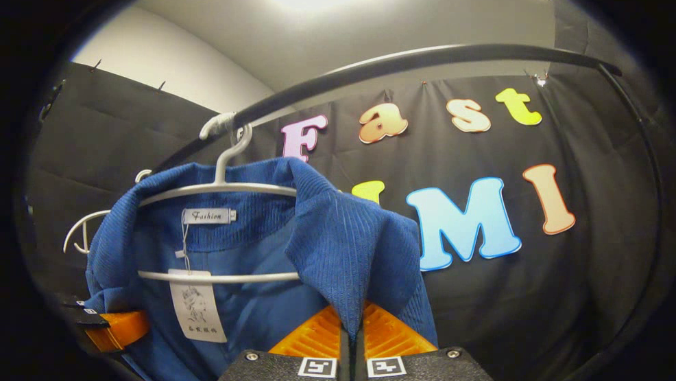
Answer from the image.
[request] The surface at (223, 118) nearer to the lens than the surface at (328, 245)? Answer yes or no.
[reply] no
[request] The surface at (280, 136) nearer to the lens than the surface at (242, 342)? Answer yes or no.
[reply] no
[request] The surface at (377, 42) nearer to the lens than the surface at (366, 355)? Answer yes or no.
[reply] no
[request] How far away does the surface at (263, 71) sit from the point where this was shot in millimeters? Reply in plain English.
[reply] 2137 mm from the camera.
